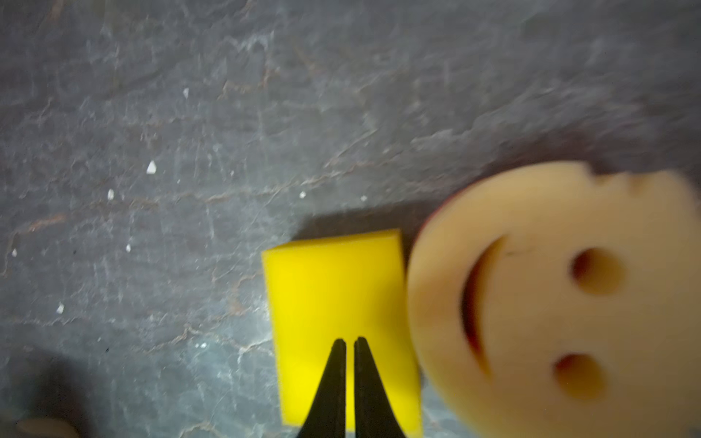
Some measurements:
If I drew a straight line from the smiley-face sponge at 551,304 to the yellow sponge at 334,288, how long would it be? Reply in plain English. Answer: The straight-line distance between the smiley-face sponge at 551,304 and the yellow sponge at 334,288 is 8.2 centimetres.
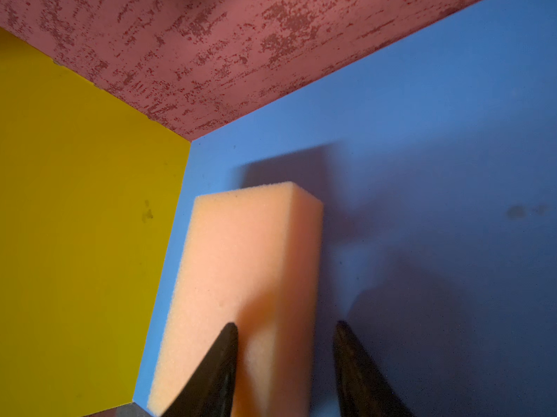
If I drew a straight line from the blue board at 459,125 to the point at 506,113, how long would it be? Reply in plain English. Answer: The straight-line distance between the blue board at 459,125 and the point at 506,113 is 1.4 centimetres.
